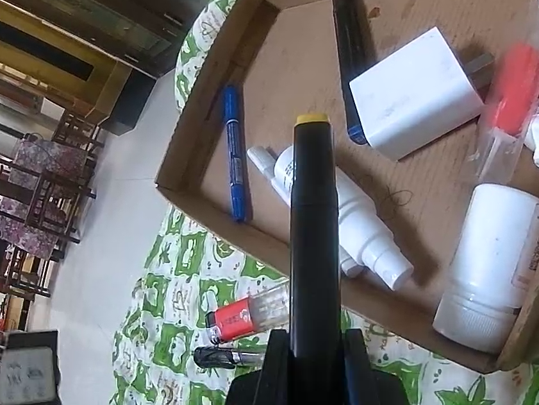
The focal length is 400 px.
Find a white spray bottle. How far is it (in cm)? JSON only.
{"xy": [350, 216], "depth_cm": 18.2}
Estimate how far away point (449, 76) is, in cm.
15.6
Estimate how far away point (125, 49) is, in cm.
218.4
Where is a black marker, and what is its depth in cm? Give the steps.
Pixel: (313, 255)
Edge pixels: (290, 341), (341, 341)
Apparent span = 341 - 290 = 51 px
Real span ≈ 1.4 cm
Depth = focal length · real span / apparent span = 400 · 1.4 / 51 = 11.0 cm
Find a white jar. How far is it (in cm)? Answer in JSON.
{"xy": [494, 255], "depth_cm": 12.7}
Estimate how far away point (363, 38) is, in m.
0.237
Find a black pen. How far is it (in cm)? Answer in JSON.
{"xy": [353, 37], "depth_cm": 23.2}
